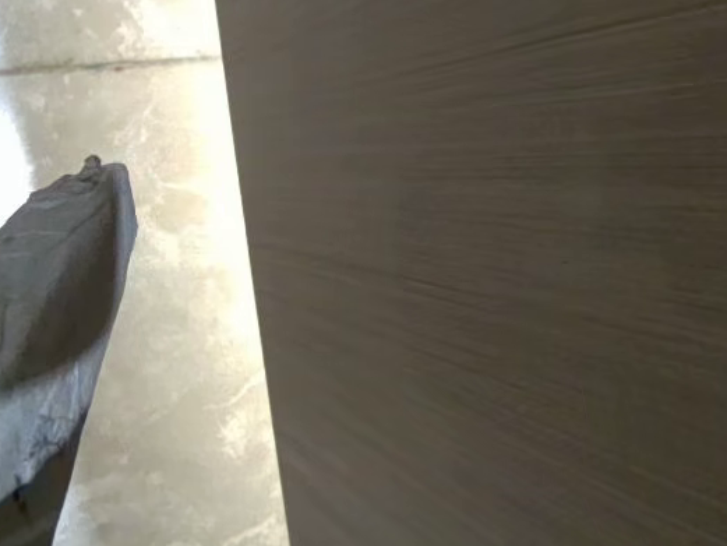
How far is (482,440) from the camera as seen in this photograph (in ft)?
0.681

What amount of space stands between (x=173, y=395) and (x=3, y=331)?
1.774 ft

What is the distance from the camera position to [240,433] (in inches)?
25.09

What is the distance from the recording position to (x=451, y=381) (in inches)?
8.48

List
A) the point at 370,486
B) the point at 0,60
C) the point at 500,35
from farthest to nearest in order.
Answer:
1. the point at 0,60
2. the point at 370,486
3. the point at 500,35

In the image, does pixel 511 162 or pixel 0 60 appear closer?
pixel 511 162

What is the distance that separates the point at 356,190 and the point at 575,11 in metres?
0.104

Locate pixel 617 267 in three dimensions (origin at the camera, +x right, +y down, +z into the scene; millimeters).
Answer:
(44, -1, 153)

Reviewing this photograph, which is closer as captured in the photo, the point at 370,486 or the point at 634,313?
the point at 634,313

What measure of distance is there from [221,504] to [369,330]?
421mm

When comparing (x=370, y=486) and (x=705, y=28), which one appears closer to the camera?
(x=705, y=28)

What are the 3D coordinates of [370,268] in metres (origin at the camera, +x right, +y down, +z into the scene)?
(0.002, -0.001, 0.247)

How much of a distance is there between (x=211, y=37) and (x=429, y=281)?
433mm

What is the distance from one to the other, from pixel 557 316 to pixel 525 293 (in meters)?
0.011

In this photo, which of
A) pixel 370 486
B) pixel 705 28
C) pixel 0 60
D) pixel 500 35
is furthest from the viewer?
pixel 0 60

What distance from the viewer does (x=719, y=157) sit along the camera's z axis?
0.133 meters

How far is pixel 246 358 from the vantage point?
635 mm

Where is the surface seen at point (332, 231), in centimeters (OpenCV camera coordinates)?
(-0.9, -1.3, 26.9)

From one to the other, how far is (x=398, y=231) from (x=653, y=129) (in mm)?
95

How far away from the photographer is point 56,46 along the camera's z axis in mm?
562

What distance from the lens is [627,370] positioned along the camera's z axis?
156 millimetres

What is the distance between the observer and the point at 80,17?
56.5 cm

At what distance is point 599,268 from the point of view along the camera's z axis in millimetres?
157
